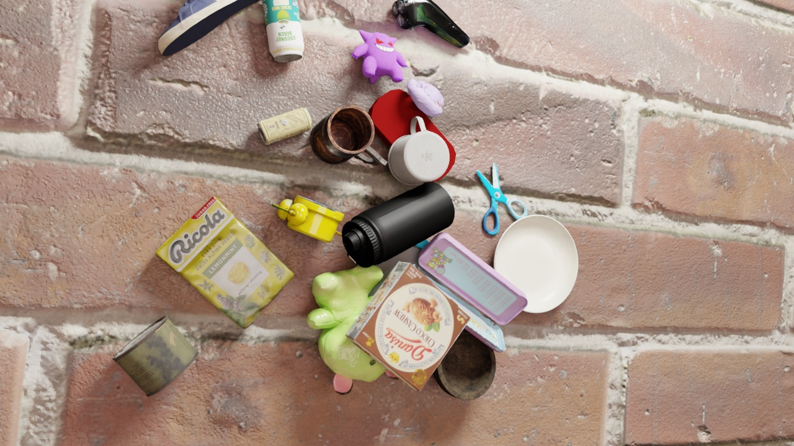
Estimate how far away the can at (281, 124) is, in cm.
90.8
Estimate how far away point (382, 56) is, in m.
0.929
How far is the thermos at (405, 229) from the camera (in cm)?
91.5
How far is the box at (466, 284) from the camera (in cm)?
96.9
